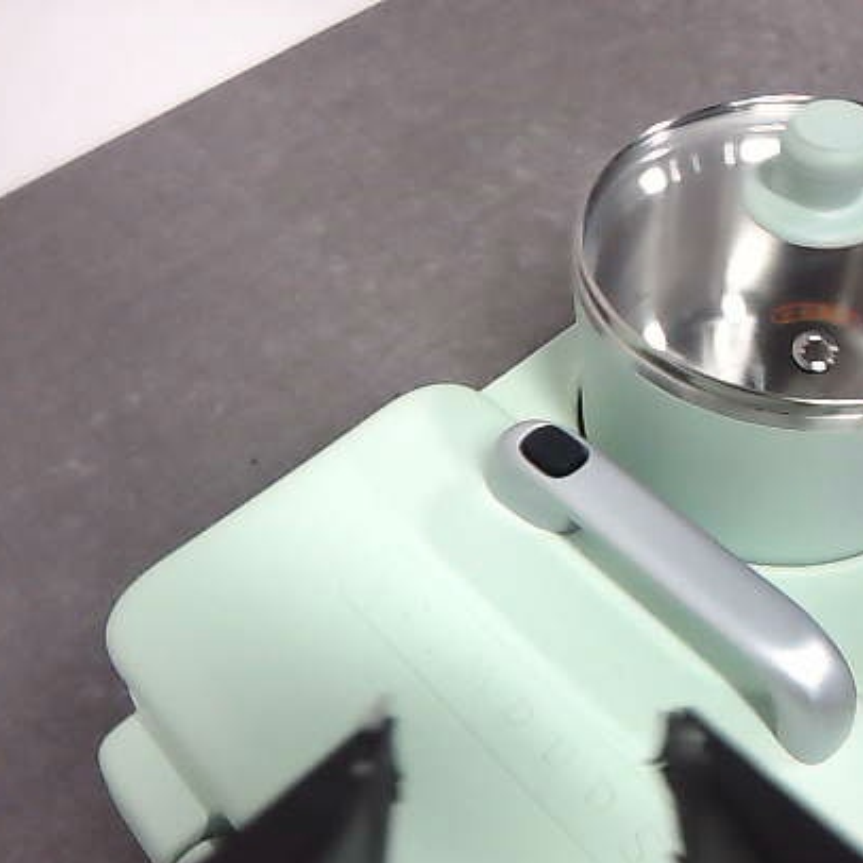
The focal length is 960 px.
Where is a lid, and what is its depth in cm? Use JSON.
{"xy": [802, 264], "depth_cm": 33.2}
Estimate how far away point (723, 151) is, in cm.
35.3
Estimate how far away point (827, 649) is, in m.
0.270
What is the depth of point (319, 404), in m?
0.495
